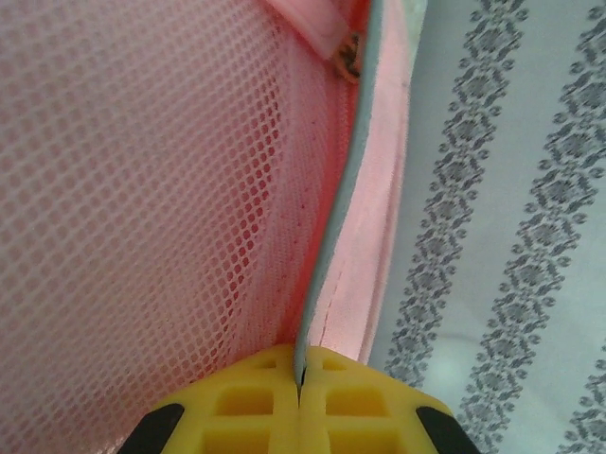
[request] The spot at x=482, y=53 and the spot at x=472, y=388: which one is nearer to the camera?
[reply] The spot at x=482, y=53
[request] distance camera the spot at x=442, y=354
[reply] 23.8 in
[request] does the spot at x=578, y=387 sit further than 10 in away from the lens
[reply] Yes
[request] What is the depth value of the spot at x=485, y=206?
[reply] 21.1 in
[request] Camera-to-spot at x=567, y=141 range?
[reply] 18.5 in
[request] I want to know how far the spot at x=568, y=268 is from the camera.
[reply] 19.2 in
